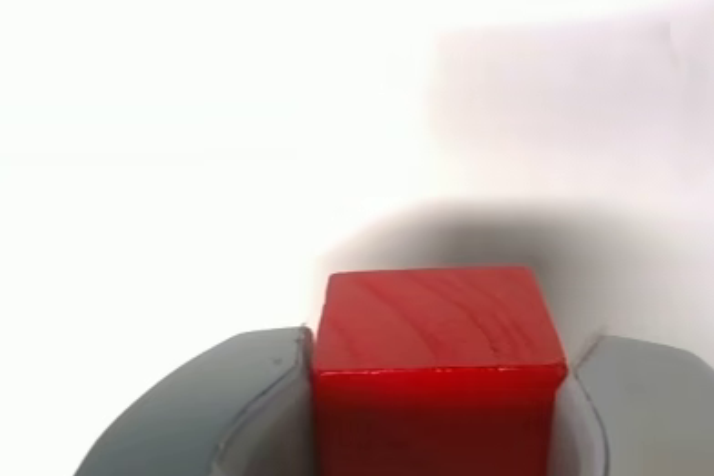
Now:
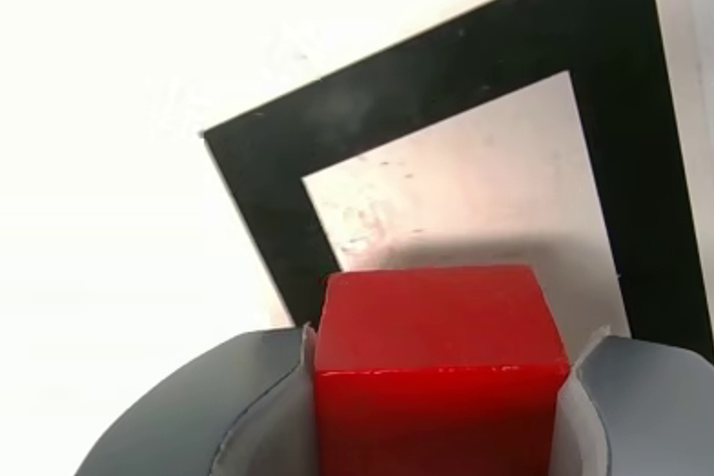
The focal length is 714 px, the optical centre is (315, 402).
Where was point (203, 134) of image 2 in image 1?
out of view
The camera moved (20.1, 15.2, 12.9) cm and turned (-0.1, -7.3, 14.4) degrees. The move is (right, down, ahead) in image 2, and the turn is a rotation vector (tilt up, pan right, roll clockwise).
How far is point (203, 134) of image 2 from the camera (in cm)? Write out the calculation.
Same point in image 1: out of view, so can't triangulate
Estimated depth ≈ 16.5 cm
